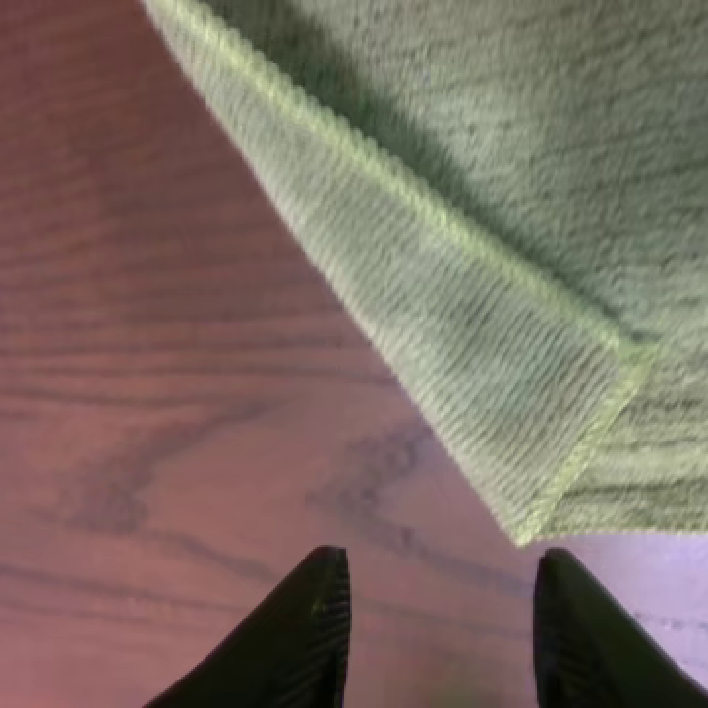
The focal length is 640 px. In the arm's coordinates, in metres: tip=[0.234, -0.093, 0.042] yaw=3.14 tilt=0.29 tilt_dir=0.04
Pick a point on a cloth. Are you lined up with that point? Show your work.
Cloth: pixel (673, 217)
Where the gripper would land: (490, 431)
Offset right in the image ~ 0.029 m
Offset up in the image ~ 0.044 m
Image right, in the arm's axes = (cos(yaw), sin(yaw)) = (cos(3.14), sin(3.14)) = (-1.000, 0.002)
Image up, in the arm's axes = (-sin(yaw), cos(yaw)) = (-0.002, -1.000)
Move = offset right * image right + offset up * image up = 0.029 * (-1.000, 0.002) + 0.044 * (-0.002, -1.000) = (-0.029, -0.044) m
New position = tip + move = (0.234, -0.093) + (-0.029, -0.044) = (0.205, -0.137) m
Distance to move = sqrt((-0.029)**2 + (-0.044)**2) = 0.053 m
Lined up (within 0.02 m)? 0.053 >= 0.02, so no
